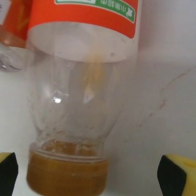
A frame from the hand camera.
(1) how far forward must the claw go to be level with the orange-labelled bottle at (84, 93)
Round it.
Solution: 0.01 m
